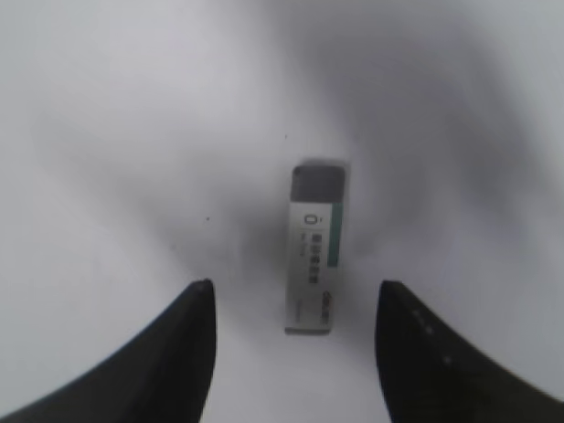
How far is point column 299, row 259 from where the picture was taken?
14.3 cm
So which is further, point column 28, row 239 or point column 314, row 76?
Point column 28, row 239
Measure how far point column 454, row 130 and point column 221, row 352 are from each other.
11.1 cm
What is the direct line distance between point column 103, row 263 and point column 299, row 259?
6.6 cm
